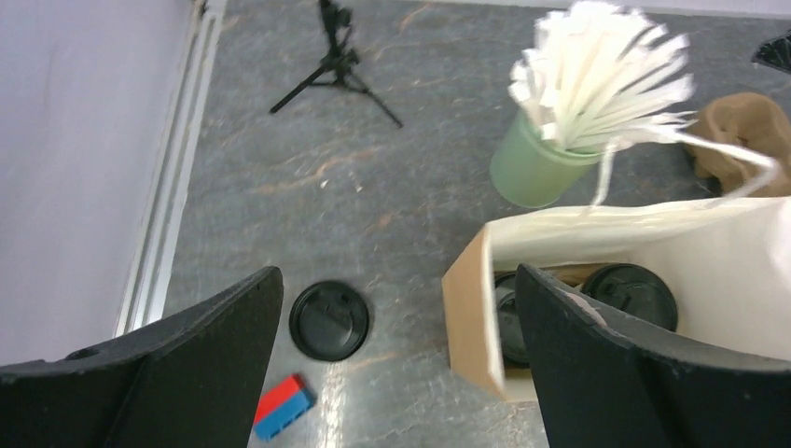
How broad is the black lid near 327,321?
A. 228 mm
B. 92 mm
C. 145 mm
B. 92 mm
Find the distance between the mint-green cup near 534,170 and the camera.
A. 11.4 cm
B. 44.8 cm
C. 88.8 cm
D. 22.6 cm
B. 44.8 cm
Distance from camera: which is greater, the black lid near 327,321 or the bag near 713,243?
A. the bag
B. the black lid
B. the black lid
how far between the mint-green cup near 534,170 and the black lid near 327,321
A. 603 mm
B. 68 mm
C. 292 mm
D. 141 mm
C. 292 mm
